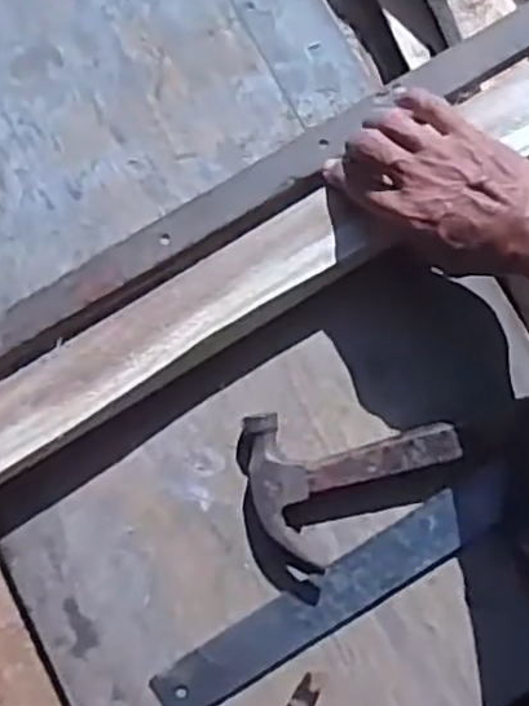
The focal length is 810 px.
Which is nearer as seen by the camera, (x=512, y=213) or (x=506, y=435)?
(x=512, y=213)

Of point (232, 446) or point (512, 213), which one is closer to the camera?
point (512, 213)

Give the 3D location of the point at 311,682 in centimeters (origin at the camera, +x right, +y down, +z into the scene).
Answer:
(3.5, 22.1, 60.4)

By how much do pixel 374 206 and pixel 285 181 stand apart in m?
0.083

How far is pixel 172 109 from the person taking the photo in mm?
618

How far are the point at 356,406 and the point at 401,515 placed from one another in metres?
0.081

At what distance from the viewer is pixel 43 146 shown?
2.085ft

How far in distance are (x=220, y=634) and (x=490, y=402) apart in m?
0.246

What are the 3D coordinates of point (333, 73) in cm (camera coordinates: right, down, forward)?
(5.1, -21.3, 59.4)

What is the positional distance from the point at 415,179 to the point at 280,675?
355mm

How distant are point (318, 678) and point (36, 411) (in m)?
0.266

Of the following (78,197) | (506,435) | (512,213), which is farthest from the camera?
(78,197)

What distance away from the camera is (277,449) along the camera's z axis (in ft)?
1.936

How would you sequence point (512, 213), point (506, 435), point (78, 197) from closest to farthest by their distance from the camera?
point (512, 213) < point (506, 435) < point (78, 197)

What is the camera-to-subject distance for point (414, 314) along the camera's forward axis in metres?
0.576

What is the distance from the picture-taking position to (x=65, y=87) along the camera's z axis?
0.629m

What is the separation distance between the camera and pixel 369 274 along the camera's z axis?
22.65 inches

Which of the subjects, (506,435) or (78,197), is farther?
(78,197)

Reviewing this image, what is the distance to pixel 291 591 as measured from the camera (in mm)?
599

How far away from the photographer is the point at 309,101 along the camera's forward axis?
59.5cm

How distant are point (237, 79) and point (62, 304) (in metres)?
0.211

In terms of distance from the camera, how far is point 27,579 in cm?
63.9

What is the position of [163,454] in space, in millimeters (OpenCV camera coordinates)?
(-70, 69, 615)
